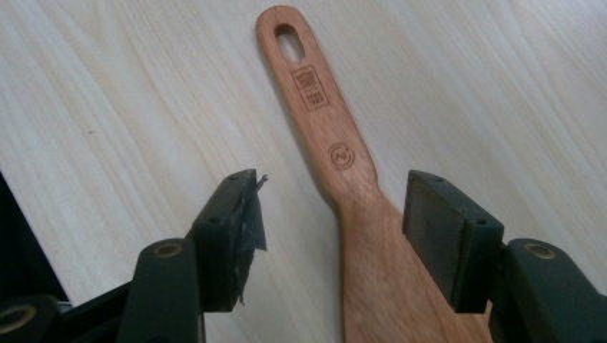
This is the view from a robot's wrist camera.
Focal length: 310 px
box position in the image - no box visible
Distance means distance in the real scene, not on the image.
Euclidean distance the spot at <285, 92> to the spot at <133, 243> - 3.8 inches
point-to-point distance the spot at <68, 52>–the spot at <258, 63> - 3.6 inches
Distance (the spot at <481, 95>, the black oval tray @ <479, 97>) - no black oval tray in view
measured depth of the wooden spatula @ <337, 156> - 5.8 inches
